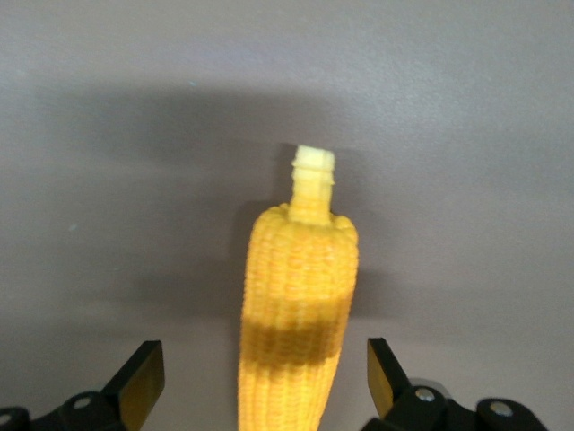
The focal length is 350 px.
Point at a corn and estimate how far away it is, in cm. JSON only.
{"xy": [303, 253], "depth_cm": 14.4}
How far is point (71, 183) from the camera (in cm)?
17.8
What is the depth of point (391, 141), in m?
0.17
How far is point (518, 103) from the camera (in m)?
0.16
